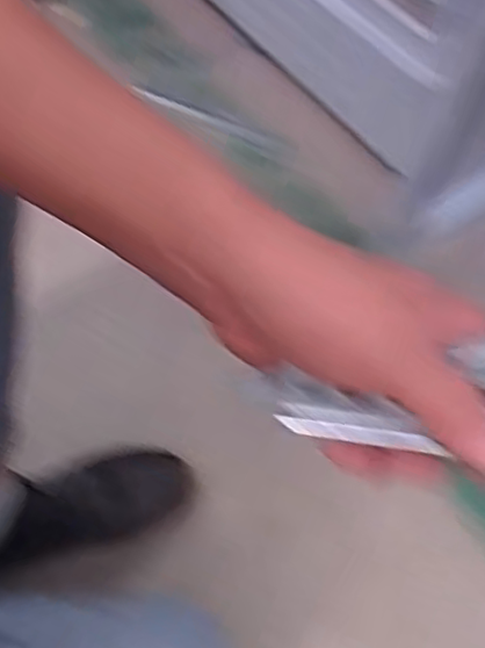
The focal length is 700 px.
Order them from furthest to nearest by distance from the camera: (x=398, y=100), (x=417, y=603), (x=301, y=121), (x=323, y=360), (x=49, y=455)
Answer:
1. (x=301, y=121)
2. (x=398, y=100)
3. (x=49, y=455)
4. (x=417, y=603)
5. (x=323, y=360)

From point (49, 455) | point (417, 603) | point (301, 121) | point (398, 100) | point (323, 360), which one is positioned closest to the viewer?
point (323, 360)

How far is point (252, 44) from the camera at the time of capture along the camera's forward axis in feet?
3.907

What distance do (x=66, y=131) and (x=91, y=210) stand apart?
0.031 m

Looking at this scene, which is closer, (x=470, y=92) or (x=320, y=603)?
(x=320, y=603)

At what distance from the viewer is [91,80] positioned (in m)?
0.295

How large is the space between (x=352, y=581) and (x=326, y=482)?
10.3 centimetres

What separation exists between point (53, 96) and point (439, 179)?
2.554 feet

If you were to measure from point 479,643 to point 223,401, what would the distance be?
350 millimetres

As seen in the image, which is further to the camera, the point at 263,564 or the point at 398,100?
the point at 398,100

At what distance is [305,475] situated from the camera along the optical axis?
0.721m

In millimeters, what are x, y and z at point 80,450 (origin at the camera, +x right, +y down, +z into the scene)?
(-177, 140, 787)

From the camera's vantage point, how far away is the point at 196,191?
26.8 centimetres

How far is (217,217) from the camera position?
0.264 m

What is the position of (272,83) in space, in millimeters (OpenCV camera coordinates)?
(52, -396, 1192)

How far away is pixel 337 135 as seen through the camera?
1.106 meters

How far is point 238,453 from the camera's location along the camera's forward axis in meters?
0.738

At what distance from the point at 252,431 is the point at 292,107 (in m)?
0.645

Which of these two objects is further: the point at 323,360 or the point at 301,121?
the point at 301,121

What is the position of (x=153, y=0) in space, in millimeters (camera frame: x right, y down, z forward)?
(-155, -576, 1320)

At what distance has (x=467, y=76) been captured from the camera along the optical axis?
2.811ft

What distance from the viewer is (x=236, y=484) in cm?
74.0

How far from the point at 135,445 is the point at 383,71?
0.582 m
